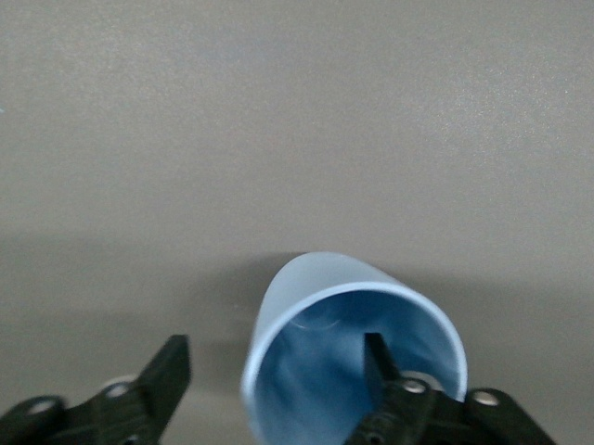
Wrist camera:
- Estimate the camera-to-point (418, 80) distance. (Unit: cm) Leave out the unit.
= 21.3
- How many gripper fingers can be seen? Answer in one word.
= Two
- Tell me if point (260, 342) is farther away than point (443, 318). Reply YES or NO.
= NO
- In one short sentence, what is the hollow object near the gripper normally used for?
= It is normally used for holding drinks.
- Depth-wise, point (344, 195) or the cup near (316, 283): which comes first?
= cup near (316, 283)
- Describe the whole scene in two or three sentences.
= A light blue cup lies on its side on a plain grey surface, with its open end facing the camera. Black gripper fingers reach in from the bottom edge, and one of them overlaps the opening of the cup. The rest of the surface looks empty.
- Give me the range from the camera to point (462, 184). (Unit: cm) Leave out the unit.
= 22.4
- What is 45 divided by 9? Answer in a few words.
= It is five.
